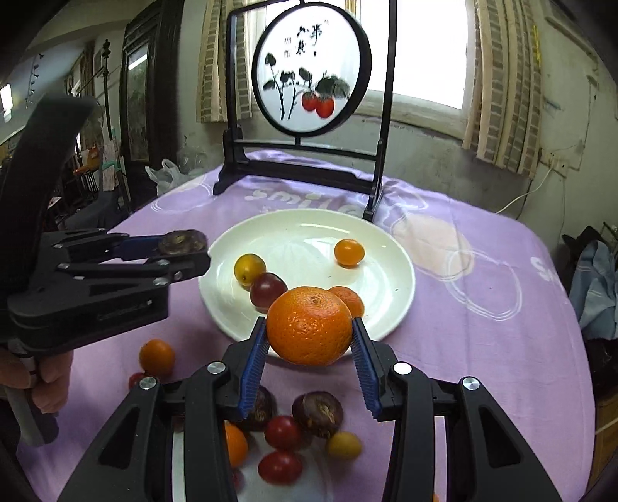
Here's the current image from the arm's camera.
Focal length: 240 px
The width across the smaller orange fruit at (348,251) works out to 3.6cm.
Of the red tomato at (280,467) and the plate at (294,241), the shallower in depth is the red tomato.
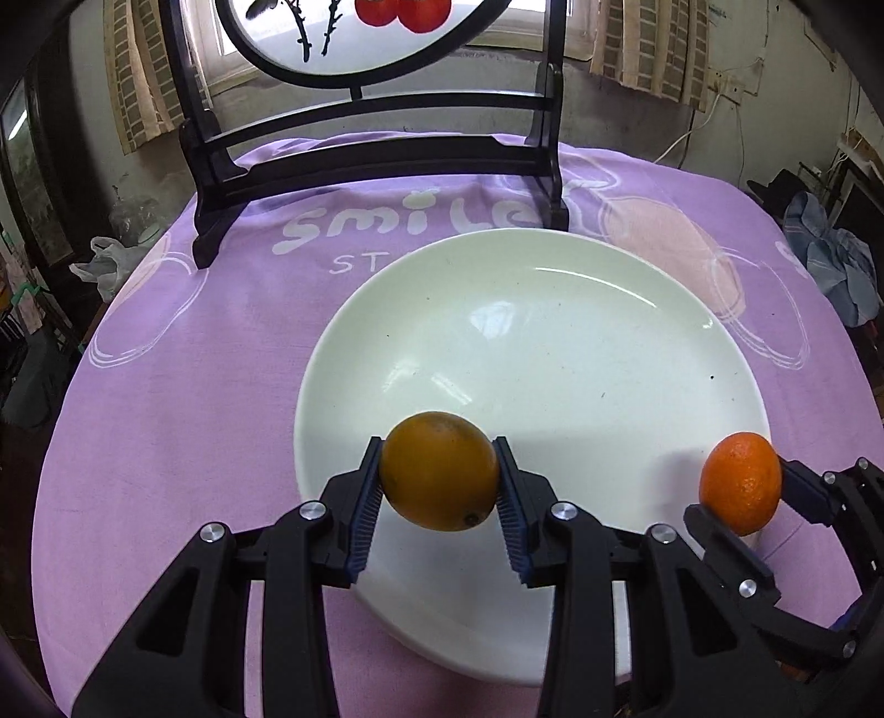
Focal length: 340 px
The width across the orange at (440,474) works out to 3.6cm.
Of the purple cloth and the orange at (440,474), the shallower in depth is the orange.
